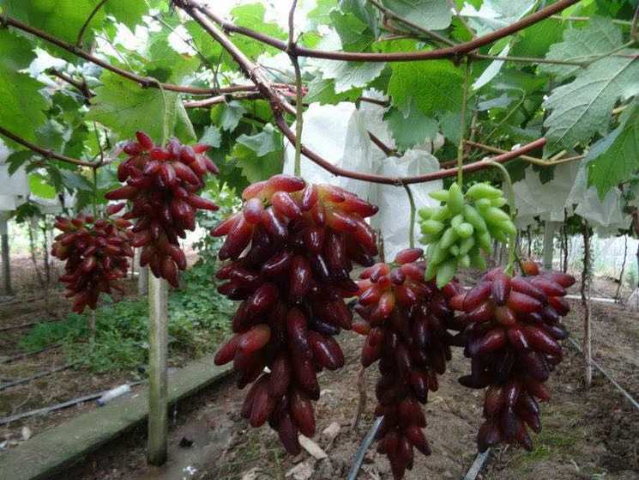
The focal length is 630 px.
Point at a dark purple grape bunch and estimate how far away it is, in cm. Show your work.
Pixel: (291, 294)
Endpoints: (286, 448), (304, 183)
Span in pixels = √((304 − 286)² + (448 − 183)²) = 266 px
Real span ≈ 30.0 cm
Distance from the camera = focal length × real span / span in pixels = 630 × 30.0 / 266 = 71.1 cm
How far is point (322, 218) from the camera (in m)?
0.71
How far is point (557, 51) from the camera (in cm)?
81.2
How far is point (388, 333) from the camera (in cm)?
77.2
